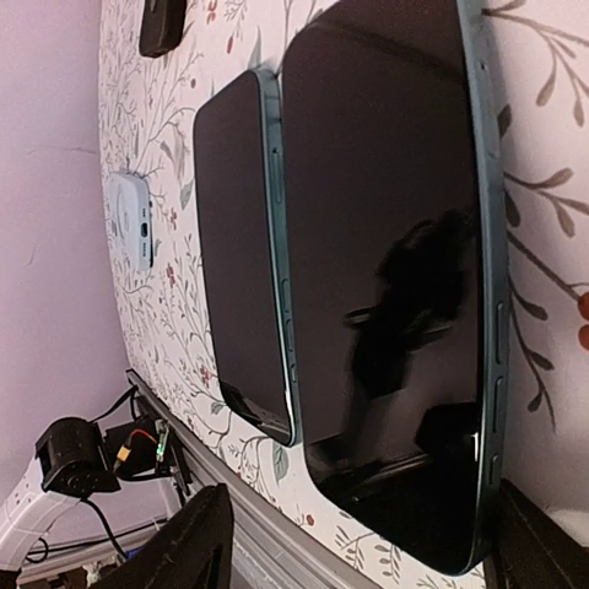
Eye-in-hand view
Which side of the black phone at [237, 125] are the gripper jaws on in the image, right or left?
right
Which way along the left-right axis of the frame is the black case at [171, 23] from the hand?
left
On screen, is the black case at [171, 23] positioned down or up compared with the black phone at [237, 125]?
up
